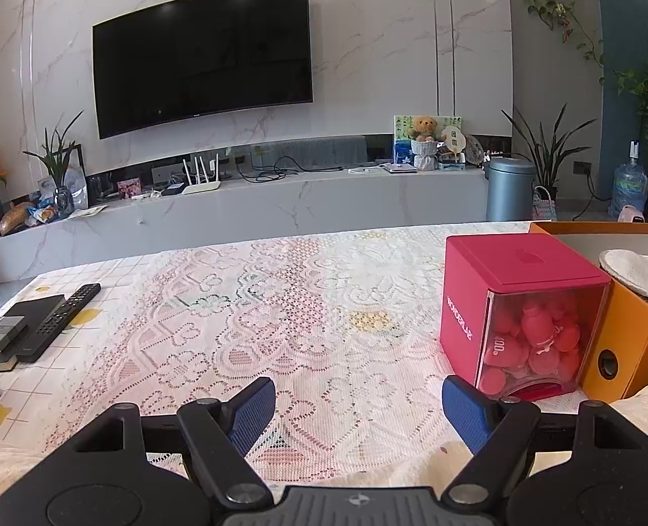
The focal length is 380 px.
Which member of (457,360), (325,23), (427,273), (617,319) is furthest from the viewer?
(325,23)

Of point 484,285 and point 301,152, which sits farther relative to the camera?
point 301,152

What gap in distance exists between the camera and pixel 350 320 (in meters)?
0.45

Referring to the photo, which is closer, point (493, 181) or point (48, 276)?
point (48, 276)

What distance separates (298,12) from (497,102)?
1.24 m

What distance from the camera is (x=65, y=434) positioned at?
0.928 feet

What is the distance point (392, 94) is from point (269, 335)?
6.071ft

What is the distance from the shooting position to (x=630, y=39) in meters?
1.68

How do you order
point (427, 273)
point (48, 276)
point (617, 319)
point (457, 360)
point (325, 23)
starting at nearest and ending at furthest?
point (617, 319), point (457, 360), point (427, 273), point (48, 276), point (325, 23)

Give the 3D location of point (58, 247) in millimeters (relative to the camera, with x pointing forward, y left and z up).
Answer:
(1838, 1576, 128)

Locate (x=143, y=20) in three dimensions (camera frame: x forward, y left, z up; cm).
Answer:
(156.2, 99.5, 131.6)

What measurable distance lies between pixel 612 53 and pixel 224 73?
8.211 feet

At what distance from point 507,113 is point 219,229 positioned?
1.78 m

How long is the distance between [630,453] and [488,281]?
214mm

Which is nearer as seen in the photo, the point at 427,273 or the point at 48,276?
the point at 427,273

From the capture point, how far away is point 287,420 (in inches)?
11.92

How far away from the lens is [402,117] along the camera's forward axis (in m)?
1.96

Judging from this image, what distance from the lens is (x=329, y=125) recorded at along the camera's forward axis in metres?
1.98

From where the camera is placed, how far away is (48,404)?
1.055ft

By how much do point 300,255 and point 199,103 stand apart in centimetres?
153.8

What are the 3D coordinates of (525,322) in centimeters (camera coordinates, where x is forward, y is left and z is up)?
(26.4, -15.7, -4.5)

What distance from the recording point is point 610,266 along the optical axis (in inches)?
11.70

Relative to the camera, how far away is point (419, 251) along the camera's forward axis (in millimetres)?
627
